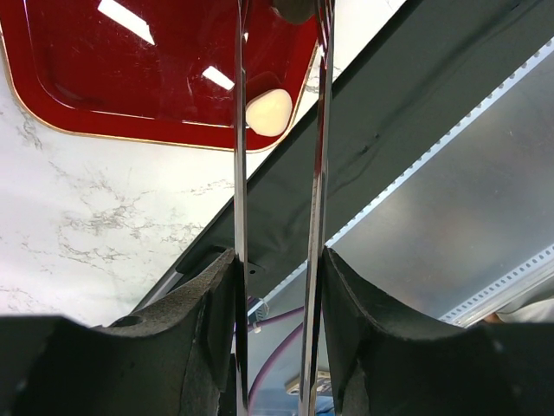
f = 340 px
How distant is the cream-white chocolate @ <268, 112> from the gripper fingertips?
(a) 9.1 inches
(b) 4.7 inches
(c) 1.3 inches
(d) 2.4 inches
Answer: b
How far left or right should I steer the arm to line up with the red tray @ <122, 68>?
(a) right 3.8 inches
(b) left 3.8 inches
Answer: b
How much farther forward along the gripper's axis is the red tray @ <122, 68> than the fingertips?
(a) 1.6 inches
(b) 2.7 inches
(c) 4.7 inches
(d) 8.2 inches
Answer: c
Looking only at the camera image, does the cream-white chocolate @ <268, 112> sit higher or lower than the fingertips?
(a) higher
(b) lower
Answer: a
